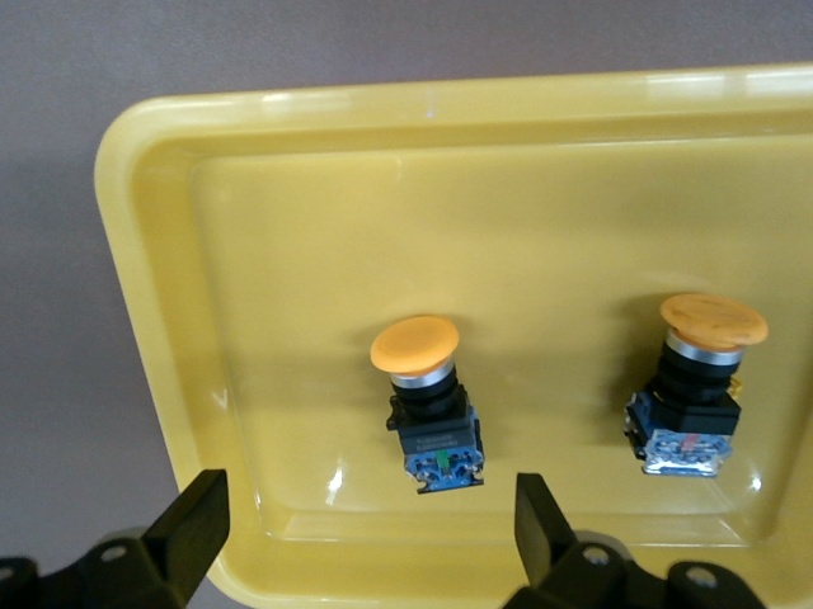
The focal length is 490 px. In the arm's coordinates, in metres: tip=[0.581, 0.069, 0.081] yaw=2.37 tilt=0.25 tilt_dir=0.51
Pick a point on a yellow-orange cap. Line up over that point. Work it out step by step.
Yellow-orange cap: pixel (416, 345)
Going straight down, the gripper lands at: (392, 398)
Gap right in the image: about 0.010 m
Gap up in the image: about 0.024 m
Image right, in the arm's axes = (cos(yaw), sin(yaw)) = (cos(2.37), sin(2.37)) = (-0.717, 0.697)
Image up, in the arm's axes = (-sin(yaw), cos(yaw)) = (-0.697, -0.717)
Move = gap right * image right + gap up * image up = 0.010 * (-0.717, 0.697) + 0.024 * (-0.697, -0.717) = (-0.024, -0.010) m
Goal = tip + move = (0.581, 0.069) + (-0.024, -0.010) = (0.557, 0.059) m
Distance to move = sqrt((-0.024)^2 + (-0.010)^2) = 0.026 m
Already lined up (within 0.02 m)? 0.026 >= 0.02, so no
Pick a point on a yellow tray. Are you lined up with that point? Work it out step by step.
Yellow tray: pixel (531, 209)
Going straight down, the gripper lands at: (392, 398)
Gap right in the image: about 0.058 m
Gap up in the image: about 0.078 m
Image right, in the arm's axes = (cos(yaw), sin(yaw)) = (cos(2.37), sin(2.37)) = (-0.717, 0.697)
Image up, in the arm's axes = (-sin(yaw), cos(yaw)) = (-0.697, -0.717)
Move = gap right * image right + gap up * image up = 0.058 * (-0.717, 0.697) + 0.078 * (-0.697, -0.717) = (-0.096, -0.015) m
Goal = tip + move = (0.581, 0.069) + (-0.096, -0.015) = (0.485, 0.054) m
Distance to move = sqrt((-0.096)^2 + (-0.015)^2) = 0.097 m
Lined up (within 0.02 m)? 0.097 >= 0.02, so no
